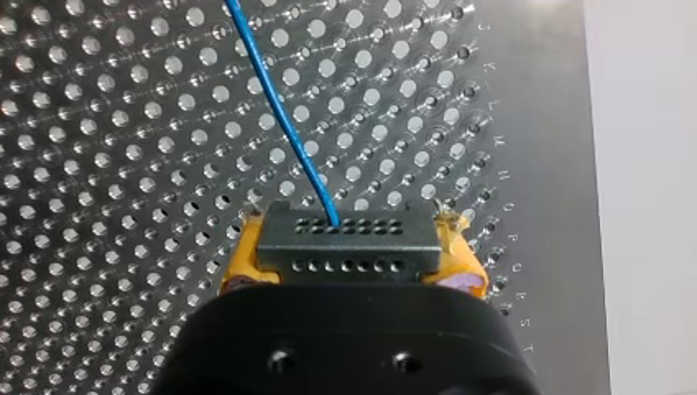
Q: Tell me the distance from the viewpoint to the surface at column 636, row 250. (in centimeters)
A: 33.3
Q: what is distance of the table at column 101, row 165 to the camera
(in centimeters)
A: 28.9
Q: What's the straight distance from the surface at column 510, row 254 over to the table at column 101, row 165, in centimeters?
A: 25.9
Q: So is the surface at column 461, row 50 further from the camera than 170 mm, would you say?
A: yes
